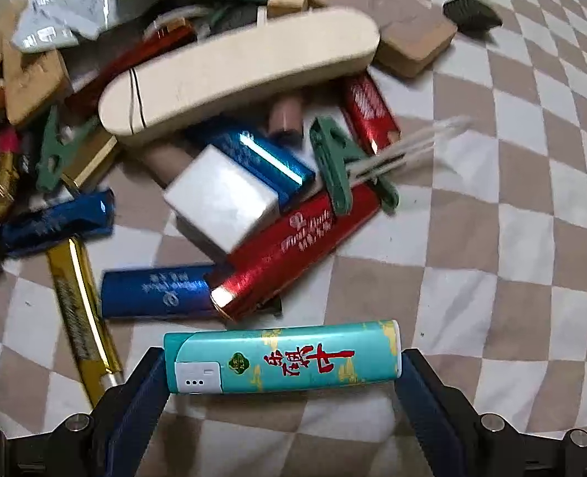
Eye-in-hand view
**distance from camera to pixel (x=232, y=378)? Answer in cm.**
From the viewpoint of this photo, pixel (x=232, y=378) is 10.3 cm away.

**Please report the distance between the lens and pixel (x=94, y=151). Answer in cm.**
Measured from the camera, pixel (x=94, y=151) is 15.2 cm away.

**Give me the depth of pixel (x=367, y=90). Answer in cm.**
Pixel (x=367, y=90) lies at roughly 16.2 cm from the camera.

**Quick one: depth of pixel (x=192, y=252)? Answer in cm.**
Relative to the camera, pixel (x=192, y=252) sits at a depth of 14.9 cm.

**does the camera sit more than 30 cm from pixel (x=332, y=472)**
No.

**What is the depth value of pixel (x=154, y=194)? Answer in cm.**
Pixel (x=154, y=194) sits 15.7 cm from the camera.

